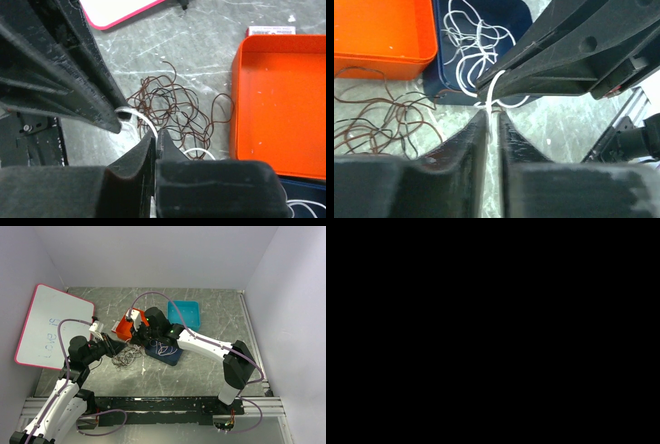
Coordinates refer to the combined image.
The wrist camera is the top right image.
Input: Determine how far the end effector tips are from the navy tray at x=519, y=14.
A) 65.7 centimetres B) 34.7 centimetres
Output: B
